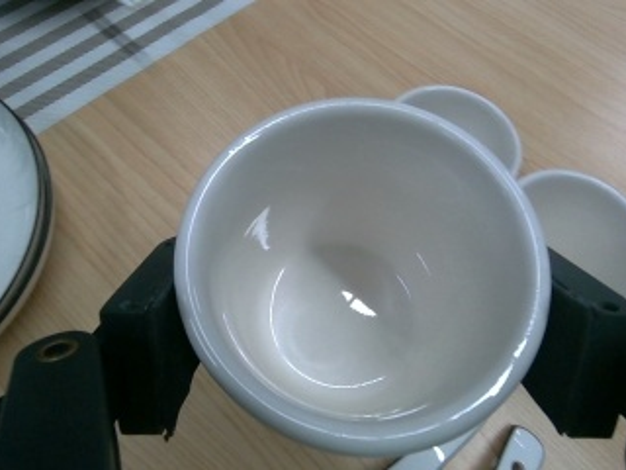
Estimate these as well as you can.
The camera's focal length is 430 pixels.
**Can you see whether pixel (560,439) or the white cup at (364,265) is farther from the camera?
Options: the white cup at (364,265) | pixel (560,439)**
pixel (560,439)

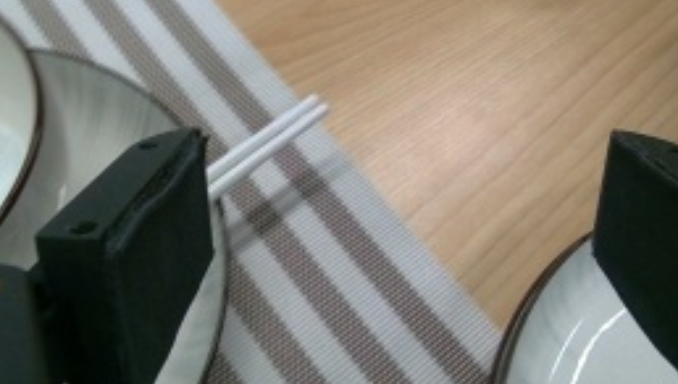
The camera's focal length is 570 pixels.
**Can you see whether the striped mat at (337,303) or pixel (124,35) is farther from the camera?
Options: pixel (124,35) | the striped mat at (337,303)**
pixel (124,35)

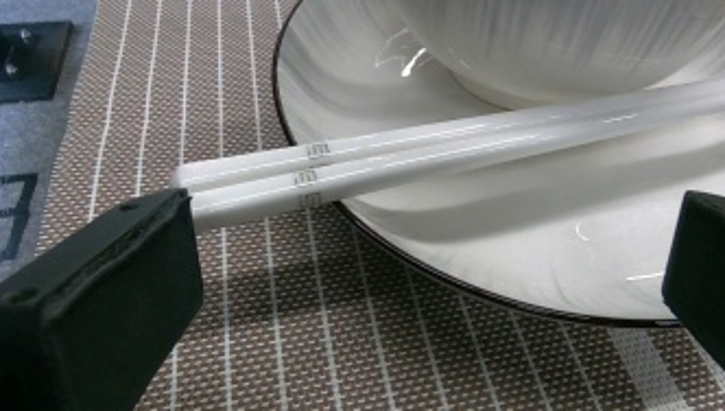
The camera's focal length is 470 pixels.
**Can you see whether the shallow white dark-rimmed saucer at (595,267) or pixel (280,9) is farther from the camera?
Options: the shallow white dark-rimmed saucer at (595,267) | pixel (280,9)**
pixel (280,9)

